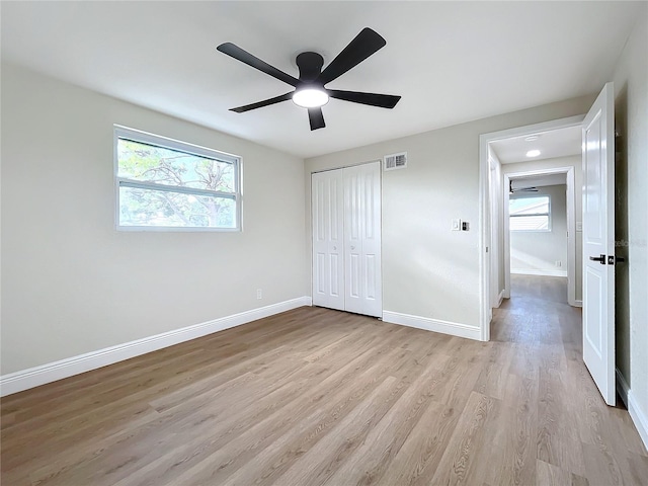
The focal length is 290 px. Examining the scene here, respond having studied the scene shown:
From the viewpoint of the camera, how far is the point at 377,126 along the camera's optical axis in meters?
3.32

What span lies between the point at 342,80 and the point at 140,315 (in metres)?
2.84

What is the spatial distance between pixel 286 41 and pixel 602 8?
1.80m

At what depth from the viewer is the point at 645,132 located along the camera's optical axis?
5.21ft

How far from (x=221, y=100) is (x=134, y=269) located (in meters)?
1.80

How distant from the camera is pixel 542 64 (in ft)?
6.94

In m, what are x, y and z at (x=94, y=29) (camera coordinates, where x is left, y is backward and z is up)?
(1.40, -1.76, 1.30)

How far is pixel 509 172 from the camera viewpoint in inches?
201

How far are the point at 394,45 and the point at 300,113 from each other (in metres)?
1.27

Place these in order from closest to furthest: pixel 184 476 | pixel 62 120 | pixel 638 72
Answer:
pixel 184 476
pixel 638 72
pixel 62 120

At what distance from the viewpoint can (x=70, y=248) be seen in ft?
7.88

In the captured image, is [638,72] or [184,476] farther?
[638,72]

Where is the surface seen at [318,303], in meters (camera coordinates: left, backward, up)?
(0.09, -4.67, -0.97)

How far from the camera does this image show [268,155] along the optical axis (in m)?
4.16

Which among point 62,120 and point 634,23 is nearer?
point 634,23

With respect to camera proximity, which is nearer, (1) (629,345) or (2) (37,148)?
(1) (629,345)

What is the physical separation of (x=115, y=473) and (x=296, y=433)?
2.92 ft

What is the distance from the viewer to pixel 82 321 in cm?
246

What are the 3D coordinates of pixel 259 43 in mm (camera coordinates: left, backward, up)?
(419, -1887, 1303)

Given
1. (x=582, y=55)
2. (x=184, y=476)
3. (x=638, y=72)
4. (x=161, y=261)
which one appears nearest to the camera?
(x=184, y=476)

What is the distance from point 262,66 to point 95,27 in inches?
41.2

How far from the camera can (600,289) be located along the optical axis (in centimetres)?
202

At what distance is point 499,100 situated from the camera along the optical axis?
2693 millimetres
